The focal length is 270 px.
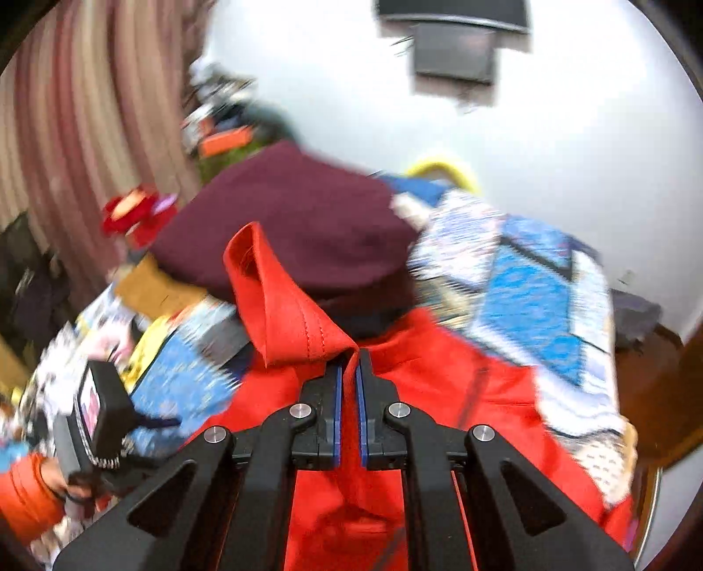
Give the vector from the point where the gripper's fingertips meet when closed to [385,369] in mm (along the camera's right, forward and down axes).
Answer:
(50, 185, 58)

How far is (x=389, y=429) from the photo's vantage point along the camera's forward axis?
7.4cm

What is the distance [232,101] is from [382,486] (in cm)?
174.3

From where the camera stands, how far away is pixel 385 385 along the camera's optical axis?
0.10 meters

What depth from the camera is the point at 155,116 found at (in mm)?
1128

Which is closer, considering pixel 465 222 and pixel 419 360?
pixel 419 360

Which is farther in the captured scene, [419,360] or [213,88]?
[213,88]

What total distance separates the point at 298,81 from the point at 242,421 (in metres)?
1.72

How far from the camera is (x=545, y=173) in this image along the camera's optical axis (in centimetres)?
93.2

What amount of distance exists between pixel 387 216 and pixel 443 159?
122.7 centimetres

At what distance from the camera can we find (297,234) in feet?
0.80

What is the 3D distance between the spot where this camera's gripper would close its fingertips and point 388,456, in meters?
0.07

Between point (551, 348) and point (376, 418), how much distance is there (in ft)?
1.51

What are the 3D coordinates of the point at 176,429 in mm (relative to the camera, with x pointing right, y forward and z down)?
(-235, 293, 197)

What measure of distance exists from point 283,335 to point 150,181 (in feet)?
6.01

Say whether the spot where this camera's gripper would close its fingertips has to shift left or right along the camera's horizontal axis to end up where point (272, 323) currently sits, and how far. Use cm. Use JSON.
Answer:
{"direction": "left", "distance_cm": 2.6}

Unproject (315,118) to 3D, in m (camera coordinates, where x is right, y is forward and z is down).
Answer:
(-0.165, 1.381, -1.024)

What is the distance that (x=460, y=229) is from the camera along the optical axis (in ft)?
1.86

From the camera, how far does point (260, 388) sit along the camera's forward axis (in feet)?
1.02

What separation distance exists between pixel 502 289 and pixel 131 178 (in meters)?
1.89

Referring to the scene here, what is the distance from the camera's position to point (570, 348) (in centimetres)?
36.5

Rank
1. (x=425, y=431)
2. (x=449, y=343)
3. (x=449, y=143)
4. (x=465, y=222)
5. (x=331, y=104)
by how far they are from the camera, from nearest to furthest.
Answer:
(x=425, y=431)
(x=449, y=343)
(x=465, y=222)
(x=449, y=143)
(x=331, y=104)

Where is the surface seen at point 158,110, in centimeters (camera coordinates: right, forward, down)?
(-116.6, 112.2, -114.0)

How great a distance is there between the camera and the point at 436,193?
2.149ft

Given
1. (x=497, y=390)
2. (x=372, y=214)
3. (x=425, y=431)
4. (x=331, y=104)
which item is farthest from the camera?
(x=331, y=104)

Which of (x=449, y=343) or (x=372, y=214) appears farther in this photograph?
(x=449, y=343)

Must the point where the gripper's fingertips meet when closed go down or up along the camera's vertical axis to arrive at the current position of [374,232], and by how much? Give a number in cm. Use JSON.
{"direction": "up", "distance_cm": 8.7}
